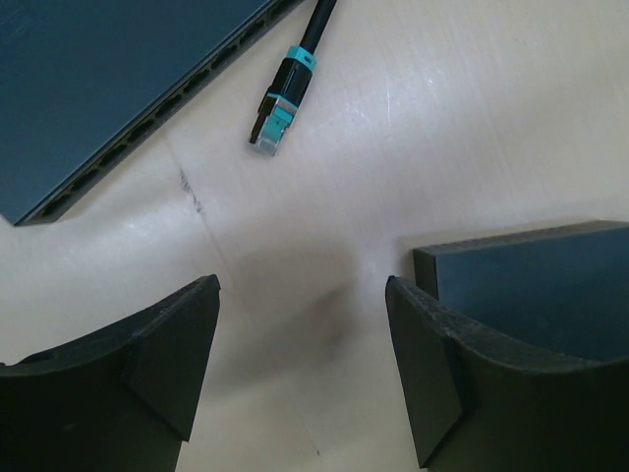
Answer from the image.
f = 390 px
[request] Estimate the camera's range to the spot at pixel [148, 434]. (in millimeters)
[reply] roughly 91 millimeters
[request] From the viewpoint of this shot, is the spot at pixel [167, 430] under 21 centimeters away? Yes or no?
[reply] yes
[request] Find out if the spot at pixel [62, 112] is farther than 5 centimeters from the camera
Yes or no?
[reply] yes
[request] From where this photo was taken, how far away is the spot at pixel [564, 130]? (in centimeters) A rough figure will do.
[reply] roughly 18 centimeters
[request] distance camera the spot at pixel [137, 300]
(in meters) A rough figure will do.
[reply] roughly 0.17 meters
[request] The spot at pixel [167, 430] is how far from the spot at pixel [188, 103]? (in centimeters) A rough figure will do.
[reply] roughly 12 centimeters
